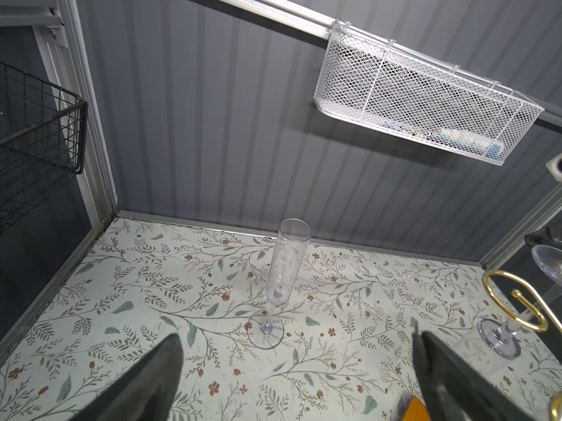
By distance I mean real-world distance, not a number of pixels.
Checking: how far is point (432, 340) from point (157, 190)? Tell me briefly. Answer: Estimated: 64.6 centimeters.
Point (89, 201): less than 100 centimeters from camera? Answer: yes
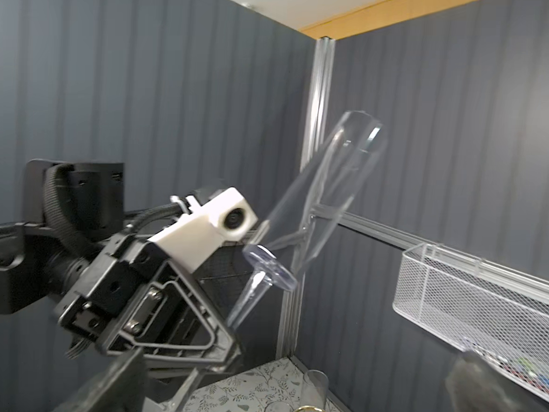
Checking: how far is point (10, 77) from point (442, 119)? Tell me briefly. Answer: Estimated: 83.1 centimeters.
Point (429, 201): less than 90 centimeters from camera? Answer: yes
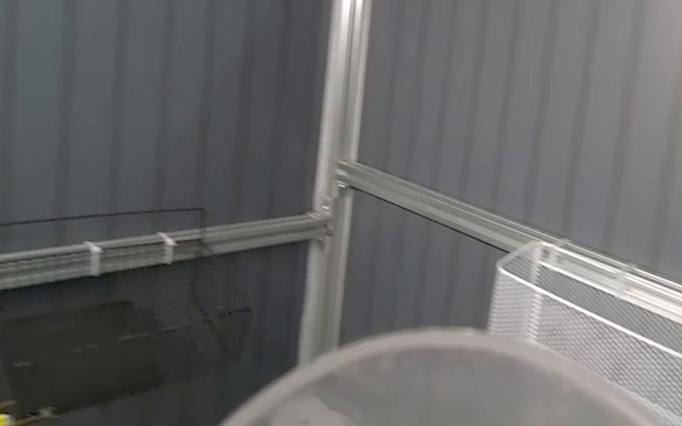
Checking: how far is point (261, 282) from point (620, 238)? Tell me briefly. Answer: Estimated: 58.4 centimeters.
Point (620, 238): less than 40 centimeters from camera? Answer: no
